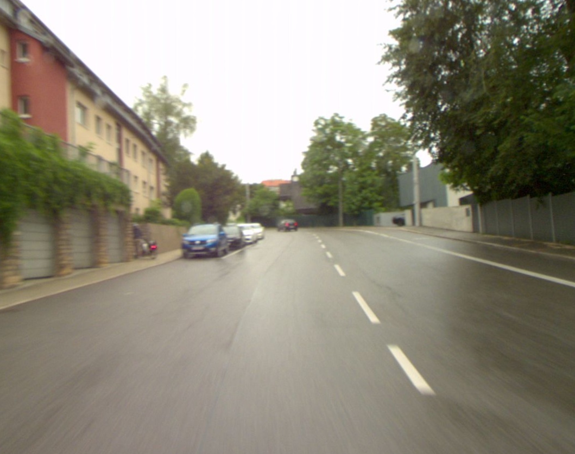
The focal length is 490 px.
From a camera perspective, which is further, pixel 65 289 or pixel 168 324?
pixel 65 289

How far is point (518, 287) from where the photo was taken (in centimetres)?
1146

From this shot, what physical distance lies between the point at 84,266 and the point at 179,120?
45902 millimetres

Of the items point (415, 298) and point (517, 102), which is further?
point (517, 102)

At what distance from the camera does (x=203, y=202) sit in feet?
115

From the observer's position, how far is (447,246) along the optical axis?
904 inches

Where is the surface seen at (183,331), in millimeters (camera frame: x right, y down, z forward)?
(-1680, 1625, 7489)

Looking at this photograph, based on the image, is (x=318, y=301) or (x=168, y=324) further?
(x=318, y=301)

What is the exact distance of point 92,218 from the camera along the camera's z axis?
56.2 ft

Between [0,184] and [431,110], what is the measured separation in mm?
14902

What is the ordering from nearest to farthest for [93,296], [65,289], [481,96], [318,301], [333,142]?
1. [318,301]
2. [93,296]
3. [65,289]
4. [481,96]
5. [333,142]

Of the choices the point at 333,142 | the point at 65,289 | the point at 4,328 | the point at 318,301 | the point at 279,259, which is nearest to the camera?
the point at 4,328

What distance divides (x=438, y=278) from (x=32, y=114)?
17756mm

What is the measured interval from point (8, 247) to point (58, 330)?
5229mm

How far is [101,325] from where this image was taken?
7.91 meters

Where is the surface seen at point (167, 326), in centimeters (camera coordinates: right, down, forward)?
(-203, 163, 785)

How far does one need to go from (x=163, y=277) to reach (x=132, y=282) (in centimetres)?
141

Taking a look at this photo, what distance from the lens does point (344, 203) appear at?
68.5 m

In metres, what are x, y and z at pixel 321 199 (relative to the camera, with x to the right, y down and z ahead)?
(3.52, -3.57, 65.24)

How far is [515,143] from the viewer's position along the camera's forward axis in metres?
17.5

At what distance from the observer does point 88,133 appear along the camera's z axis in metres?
29.7

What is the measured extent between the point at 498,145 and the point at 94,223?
49.2 feet

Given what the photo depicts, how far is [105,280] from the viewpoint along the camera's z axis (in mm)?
14051
